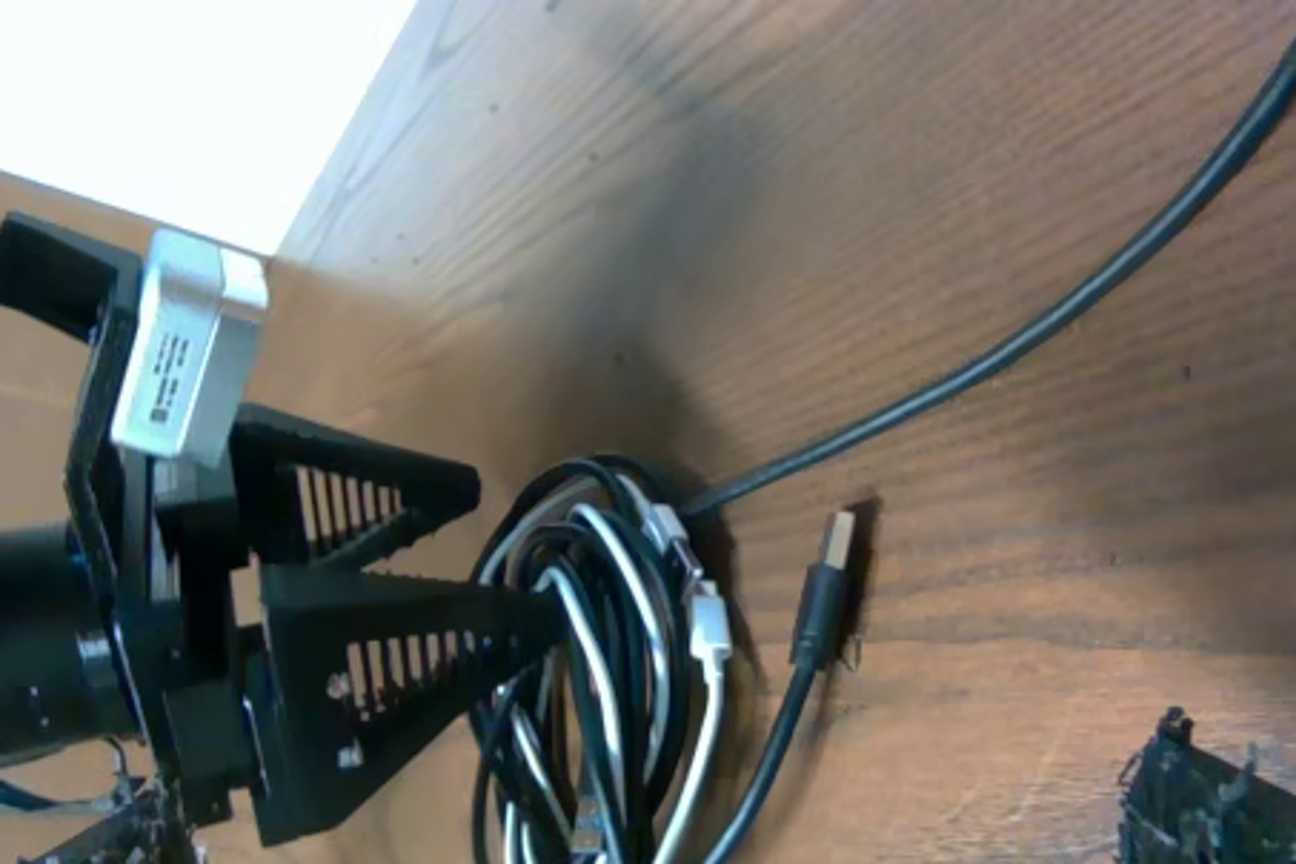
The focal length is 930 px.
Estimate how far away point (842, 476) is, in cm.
20.9
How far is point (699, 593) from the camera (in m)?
0.23
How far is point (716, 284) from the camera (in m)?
0.27
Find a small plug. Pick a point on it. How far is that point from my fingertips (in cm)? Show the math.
Where the fingertips would meet: at (630, 851), depth ≈ 9.5 cm
Small plug: at (828, 573), depth ≈ 19.8 cm
Forward = object depth − fingertip depth = 19.8 − 9.5 = 10.3 cm
Right of the fingertips ≈ 4.2 cm
Down from the fingertips ≈ -2.1 cm
Straight-line distance = √(forward² + right² + down²) = √(10.3² + 4.2² + (-2.1)²) = 11.3 cm
